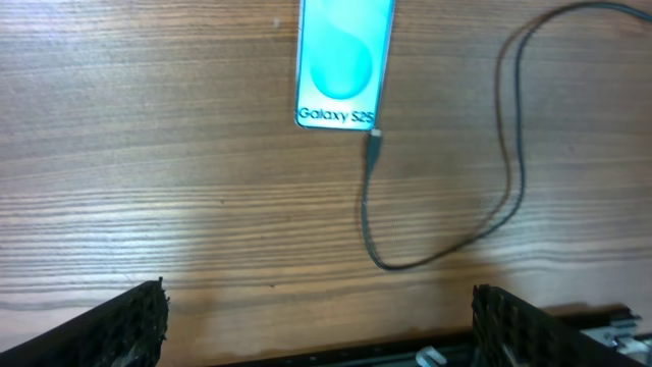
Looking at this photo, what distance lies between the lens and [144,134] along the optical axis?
272mm

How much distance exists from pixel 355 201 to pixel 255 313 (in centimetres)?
17.0

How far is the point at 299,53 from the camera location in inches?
10.24

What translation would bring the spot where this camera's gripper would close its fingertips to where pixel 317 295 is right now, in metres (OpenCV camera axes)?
(-0.009, 0.089, 0.271)

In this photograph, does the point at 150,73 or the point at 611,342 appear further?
the point at 611,342

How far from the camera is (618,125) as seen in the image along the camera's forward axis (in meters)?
0.33

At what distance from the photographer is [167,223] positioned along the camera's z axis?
307mm

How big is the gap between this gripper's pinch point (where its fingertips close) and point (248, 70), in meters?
0.22

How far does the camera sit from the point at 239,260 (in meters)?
0.33

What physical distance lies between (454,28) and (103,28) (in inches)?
10.74

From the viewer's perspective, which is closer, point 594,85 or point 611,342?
point 594,85

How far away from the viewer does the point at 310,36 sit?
253 mm

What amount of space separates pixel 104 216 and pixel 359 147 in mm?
239

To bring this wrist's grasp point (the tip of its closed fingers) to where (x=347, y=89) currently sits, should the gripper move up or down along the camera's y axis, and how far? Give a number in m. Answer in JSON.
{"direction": "up", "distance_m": 0.112}

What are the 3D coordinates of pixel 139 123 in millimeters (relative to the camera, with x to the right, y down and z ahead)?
(-154, -50, 269)

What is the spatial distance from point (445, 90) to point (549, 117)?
0.12m

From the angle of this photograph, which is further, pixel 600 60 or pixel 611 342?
pixel 611 342

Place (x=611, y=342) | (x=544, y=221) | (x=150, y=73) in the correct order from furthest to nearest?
(x=611, y=342), (x=544, y=221), (x=150, y=73)

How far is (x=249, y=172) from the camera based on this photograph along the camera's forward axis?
298 mm

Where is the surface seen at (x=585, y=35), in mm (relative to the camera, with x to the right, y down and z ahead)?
(231, -133, 291)

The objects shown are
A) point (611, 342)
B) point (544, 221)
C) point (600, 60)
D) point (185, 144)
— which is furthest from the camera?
point (611, 342)

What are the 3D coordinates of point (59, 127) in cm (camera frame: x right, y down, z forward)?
(-21.3, -4.5, 26.1)

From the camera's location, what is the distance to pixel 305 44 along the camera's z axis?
25.5 centimetres

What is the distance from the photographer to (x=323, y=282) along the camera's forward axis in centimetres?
36.1

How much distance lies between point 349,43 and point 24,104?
255mm

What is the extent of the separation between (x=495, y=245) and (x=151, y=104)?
0.38 metres

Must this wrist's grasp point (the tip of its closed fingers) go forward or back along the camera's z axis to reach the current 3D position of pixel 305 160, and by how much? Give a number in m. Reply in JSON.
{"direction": "forward", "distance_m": 0.206}
